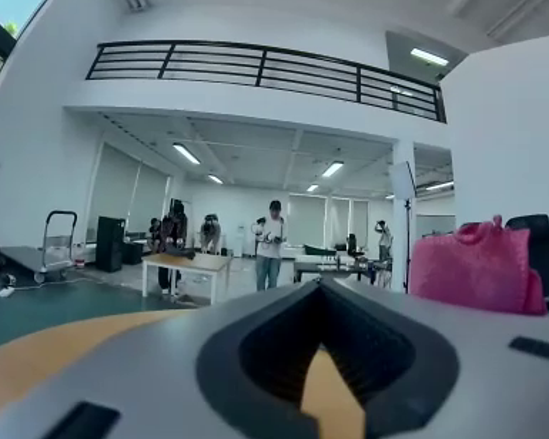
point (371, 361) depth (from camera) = 7.7 cm.
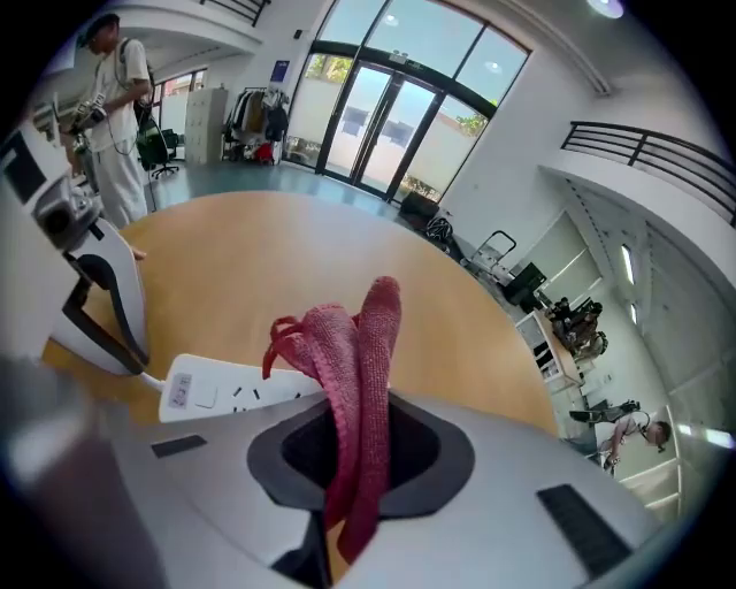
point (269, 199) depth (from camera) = 33.0 cm.
